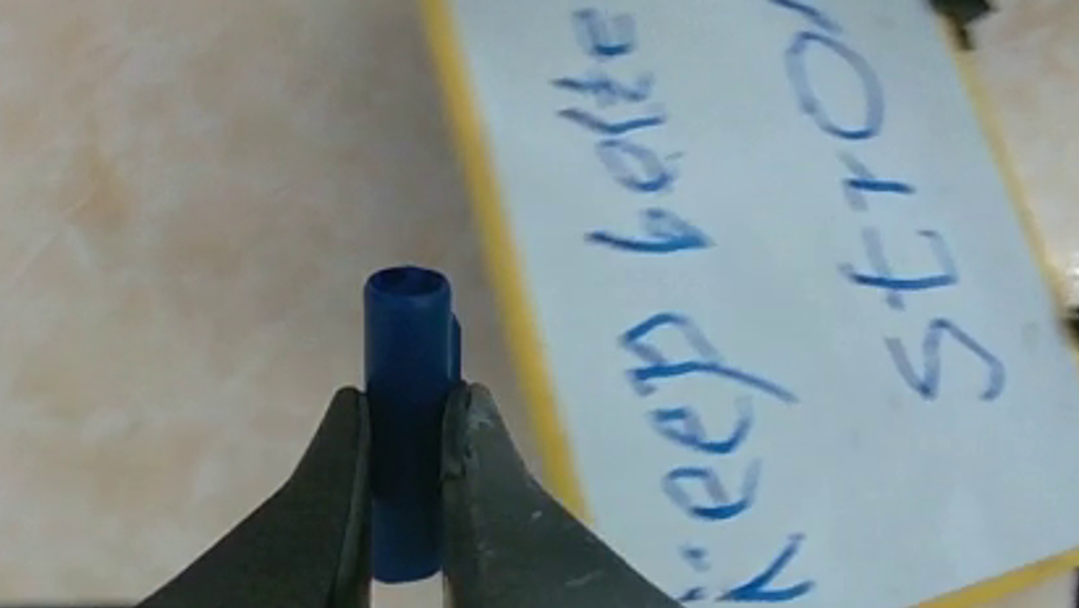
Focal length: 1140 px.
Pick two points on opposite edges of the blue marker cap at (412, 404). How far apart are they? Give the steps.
Real size: about 4.2 cm
Edges: (412, 268), (412, 580)
Apparent size = 580 - 268 = 312 px
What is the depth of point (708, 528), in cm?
29.1
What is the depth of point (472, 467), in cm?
11.1
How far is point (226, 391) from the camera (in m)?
0.51
